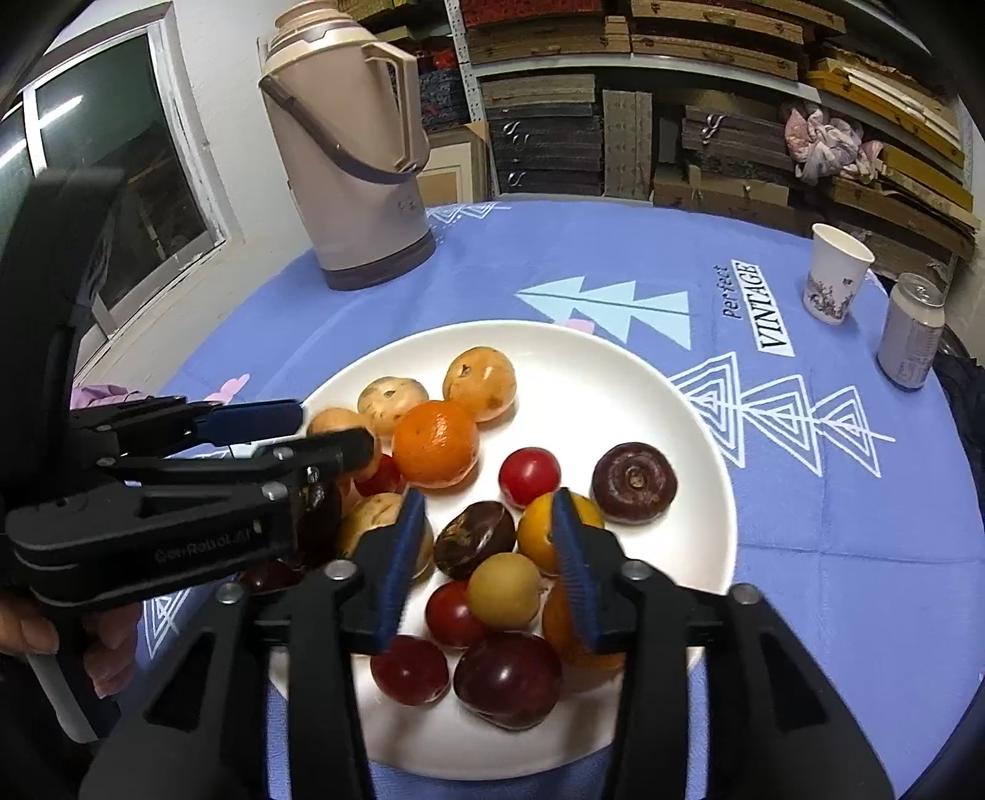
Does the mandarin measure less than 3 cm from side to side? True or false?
false
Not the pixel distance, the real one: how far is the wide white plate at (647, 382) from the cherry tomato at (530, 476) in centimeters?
Around 8.9 cm.
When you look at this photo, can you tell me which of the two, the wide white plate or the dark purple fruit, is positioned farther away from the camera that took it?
The wide white plate is further away.
